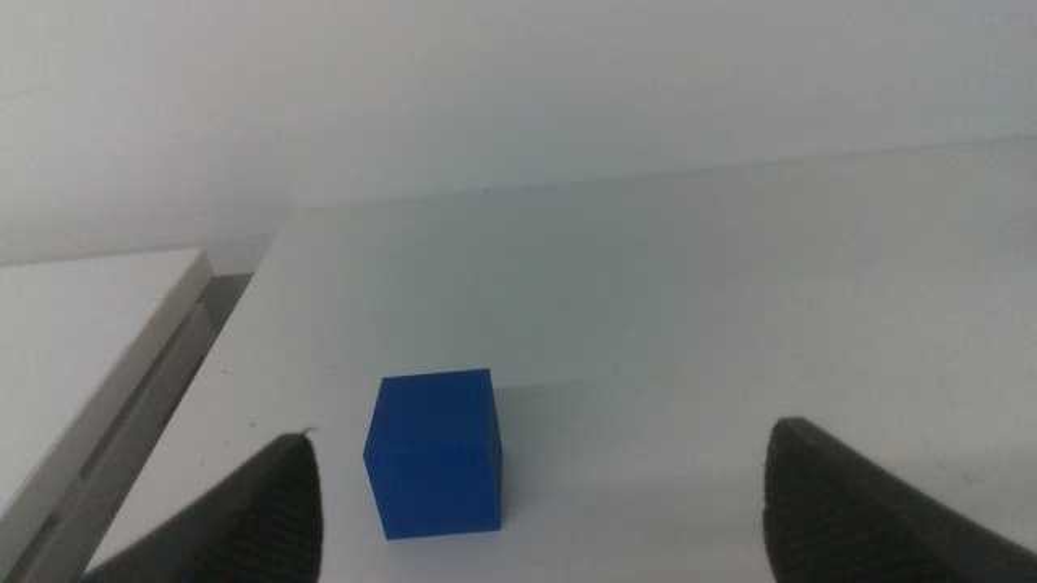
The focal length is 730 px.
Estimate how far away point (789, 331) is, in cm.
41.7
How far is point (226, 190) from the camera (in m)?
0.623
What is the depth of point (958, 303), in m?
0.422
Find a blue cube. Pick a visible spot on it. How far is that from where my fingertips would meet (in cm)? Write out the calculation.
Where the fingertips would meet: at (542, 483), depth ≈ 11.9 cm
Blue cube: at (433, 451), depth ≈ 28.8 cm
Ahead = object depth − fingertip depth = 28.8 − 11.9 = 16.9 cm
Right of the fingertips ≈ -3.7 cm
Down from the fingertips ≈ 3.1 cm
Straight-line distance = √(ahead² + right² + down²) = √(16.9² + (-3.7)² + 3.1²) = 17.6 cm
